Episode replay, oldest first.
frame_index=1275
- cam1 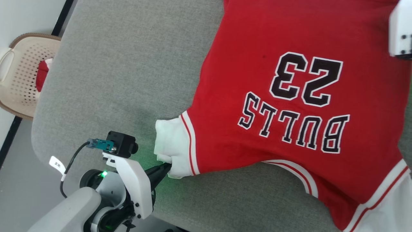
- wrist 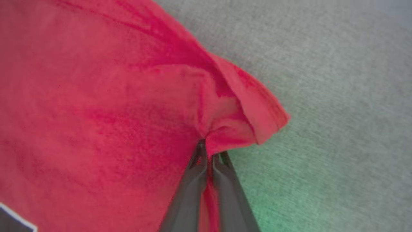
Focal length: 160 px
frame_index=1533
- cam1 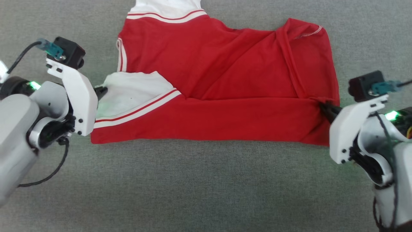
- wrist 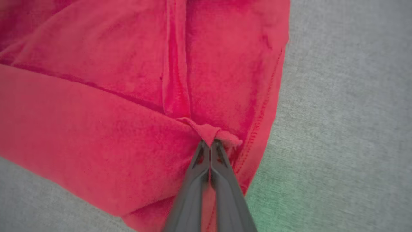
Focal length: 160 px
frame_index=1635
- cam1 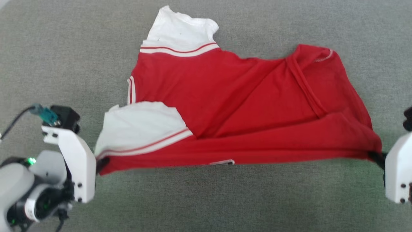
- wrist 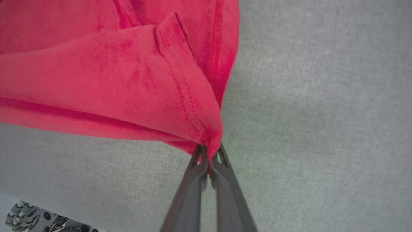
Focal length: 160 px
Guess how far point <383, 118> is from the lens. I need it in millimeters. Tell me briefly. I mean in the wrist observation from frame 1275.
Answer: It's roughly 95 millimeters from the lens.
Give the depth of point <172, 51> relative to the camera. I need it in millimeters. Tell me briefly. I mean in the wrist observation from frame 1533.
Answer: Roughly 126 millimeters from the viewpoint.
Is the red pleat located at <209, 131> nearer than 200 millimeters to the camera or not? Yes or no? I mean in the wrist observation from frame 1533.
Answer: yes
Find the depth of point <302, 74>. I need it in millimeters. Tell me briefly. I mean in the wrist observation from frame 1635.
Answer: Looks like 132 millimeters.
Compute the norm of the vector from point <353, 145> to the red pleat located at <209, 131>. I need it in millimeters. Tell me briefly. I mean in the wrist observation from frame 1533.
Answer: Roughly 106 millimeters.
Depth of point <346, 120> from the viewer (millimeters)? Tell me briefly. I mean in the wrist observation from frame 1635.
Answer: 135 millimeters or so.
